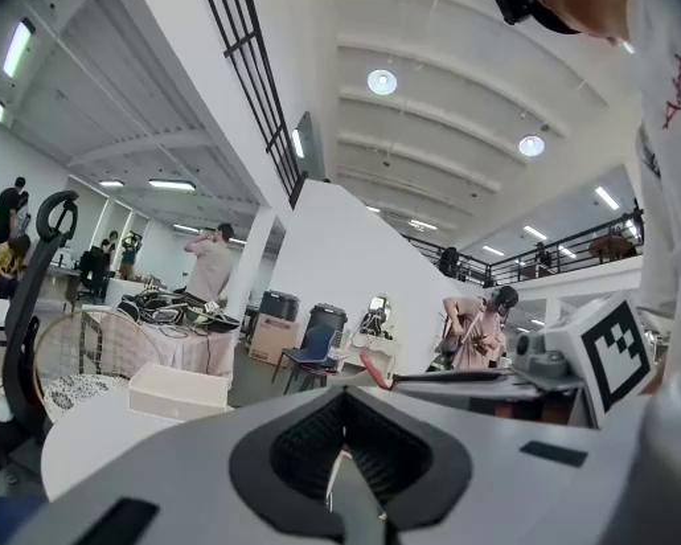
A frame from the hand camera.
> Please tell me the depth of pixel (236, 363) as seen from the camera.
230.2 cm
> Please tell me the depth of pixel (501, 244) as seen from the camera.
673.1 cm
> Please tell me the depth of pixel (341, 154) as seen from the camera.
620.5 cm
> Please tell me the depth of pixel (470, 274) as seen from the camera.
576.7 cm
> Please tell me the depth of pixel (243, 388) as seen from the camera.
172.2 cm
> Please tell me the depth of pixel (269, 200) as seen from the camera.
300.3 cm
